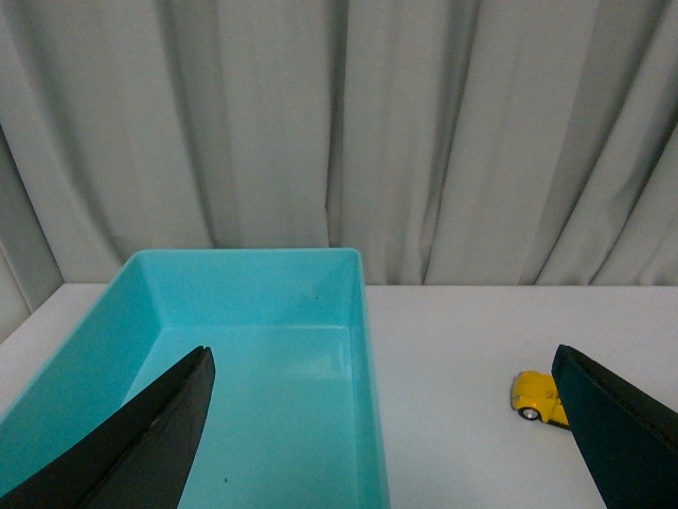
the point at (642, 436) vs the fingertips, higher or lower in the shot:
lower
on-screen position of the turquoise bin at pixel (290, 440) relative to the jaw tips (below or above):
below
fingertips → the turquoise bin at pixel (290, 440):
30.1 cm
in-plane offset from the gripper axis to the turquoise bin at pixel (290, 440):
left 5.0 cm; down 24.9 cm
